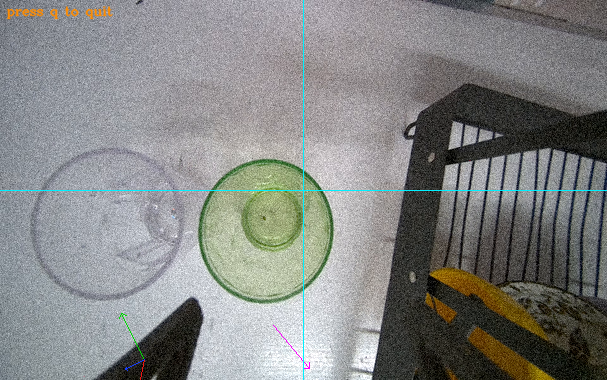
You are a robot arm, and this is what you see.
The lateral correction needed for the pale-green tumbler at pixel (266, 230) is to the left.
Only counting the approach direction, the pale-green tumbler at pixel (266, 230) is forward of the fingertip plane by 4.6 inches.
